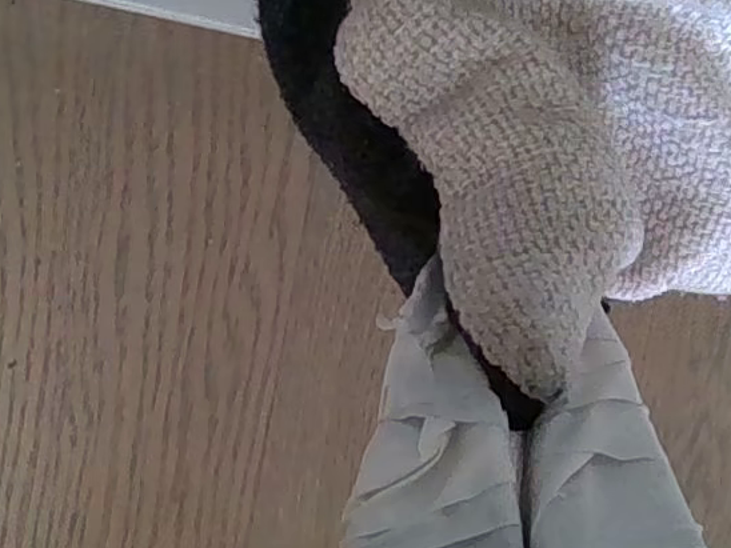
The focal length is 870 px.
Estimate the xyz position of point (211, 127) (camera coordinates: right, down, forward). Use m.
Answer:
(-0.052, -0.050, 0.303)

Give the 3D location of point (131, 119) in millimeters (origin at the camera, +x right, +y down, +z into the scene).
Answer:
(-75, -50, 289)

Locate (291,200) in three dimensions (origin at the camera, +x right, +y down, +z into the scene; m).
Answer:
(-0.027, -0.027, 0.326)

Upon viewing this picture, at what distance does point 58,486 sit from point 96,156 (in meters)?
0.116

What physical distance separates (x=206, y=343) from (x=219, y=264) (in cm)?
3.0

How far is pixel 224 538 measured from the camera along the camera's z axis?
1.144 feet

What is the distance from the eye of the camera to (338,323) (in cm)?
35.1

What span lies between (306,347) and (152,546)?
0.315 ft

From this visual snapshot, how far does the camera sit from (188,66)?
0.294 meters

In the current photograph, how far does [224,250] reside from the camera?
317 millimetres

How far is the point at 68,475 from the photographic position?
0.308 meters

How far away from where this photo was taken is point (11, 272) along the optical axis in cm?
28.1

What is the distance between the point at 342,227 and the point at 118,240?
86mm

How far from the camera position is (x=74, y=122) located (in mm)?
280

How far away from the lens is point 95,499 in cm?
31.5

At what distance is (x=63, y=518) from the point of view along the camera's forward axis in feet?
1.020
